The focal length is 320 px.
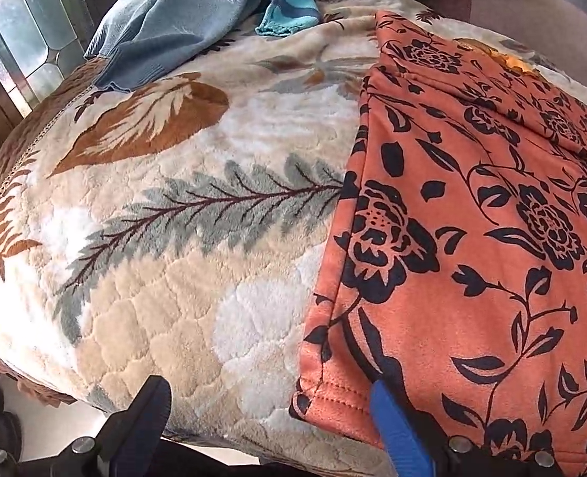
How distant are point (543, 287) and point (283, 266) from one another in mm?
161

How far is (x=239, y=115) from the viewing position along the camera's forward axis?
24.1cm

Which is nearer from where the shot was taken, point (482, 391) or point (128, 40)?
point (482, 391)

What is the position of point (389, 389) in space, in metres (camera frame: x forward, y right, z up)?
(0.102, 0.035, -0.052)

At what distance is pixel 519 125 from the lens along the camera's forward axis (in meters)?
0.263

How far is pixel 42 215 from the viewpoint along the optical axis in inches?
7.84

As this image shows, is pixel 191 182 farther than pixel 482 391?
Yes

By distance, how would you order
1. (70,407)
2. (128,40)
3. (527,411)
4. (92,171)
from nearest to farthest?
(527,411)
(92,171)
(128,40)
(70,407)

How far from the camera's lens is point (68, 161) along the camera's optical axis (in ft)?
0.747

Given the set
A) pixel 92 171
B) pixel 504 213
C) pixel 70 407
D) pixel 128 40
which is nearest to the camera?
pixel 504 213

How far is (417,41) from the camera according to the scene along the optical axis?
0.317m

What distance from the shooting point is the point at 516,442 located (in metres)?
0.115

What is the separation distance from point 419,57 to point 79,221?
364 mm

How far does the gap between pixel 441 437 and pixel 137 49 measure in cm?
44.4

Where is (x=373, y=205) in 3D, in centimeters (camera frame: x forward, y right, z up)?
(17.4, 4.4, 1.9)

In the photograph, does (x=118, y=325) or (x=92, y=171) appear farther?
(x=92, y=171)

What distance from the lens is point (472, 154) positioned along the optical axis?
203 millimetres

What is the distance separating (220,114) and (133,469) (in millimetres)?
242

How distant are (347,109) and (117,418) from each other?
25.3 cm

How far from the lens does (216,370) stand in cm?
14.9

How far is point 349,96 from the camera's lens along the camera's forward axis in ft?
0.856

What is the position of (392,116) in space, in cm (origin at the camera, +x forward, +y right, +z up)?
(21.5, 7.2, 9.0)

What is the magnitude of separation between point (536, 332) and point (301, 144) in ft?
0.629
